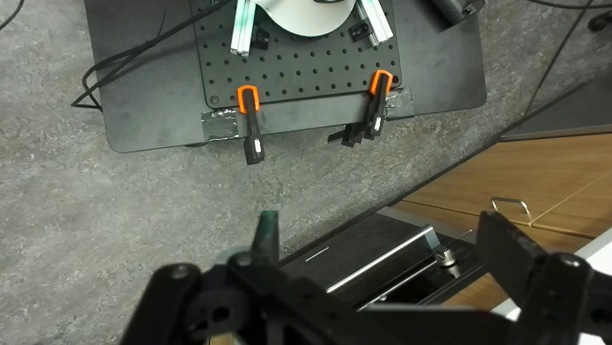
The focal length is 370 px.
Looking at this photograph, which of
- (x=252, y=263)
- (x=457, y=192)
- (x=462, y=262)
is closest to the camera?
(x=252, y=263)

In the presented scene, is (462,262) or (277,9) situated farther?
(462,262)

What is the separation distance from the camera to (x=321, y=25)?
552 millimetres

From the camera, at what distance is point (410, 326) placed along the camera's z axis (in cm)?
8.9

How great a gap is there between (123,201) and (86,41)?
0.555 metres

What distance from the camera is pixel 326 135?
1392 millimetres

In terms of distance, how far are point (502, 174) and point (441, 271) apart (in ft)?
1.519

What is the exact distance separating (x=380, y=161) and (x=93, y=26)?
1.088m

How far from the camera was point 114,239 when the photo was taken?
1.278 m

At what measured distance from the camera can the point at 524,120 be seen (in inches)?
61.46

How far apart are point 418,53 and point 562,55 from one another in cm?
137.2

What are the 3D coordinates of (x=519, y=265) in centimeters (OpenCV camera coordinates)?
(7.4, 3.2, 12.7)

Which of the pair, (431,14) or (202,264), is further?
(202,264)

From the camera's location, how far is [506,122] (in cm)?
152.5

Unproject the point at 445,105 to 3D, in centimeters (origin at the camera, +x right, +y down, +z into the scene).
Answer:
(24.1, -11.5, 63.8)

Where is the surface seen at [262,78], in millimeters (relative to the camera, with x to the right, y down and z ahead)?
(-65, -141, 551)

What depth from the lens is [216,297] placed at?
0.363 ft

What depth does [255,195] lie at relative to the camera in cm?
135.3

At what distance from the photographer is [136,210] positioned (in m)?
1.290

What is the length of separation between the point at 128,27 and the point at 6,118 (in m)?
0.997

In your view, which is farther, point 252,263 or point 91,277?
point 91,277

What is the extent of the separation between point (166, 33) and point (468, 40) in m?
0.494

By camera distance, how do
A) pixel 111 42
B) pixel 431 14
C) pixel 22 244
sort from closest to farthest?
pixel 111 42, pixel 431 14, pixel 22 244
